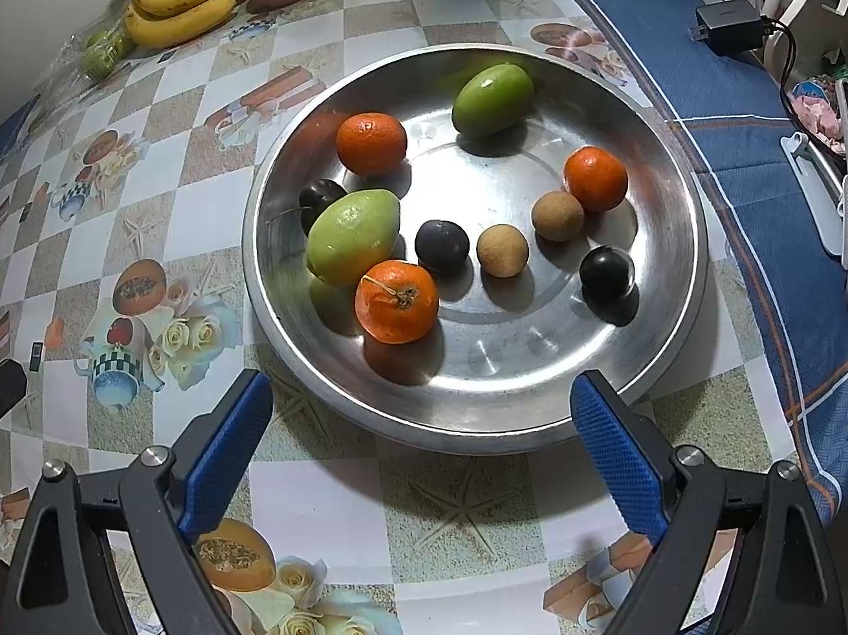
> What's the grasp width for the orange at pixel <372, 140>, in inches? Format: JSON
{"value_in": 1.5}
> Could you figure out which of the steel bowl and the orange at pixel <372, 140> is farther away? Format: JSON
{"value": "orange"}
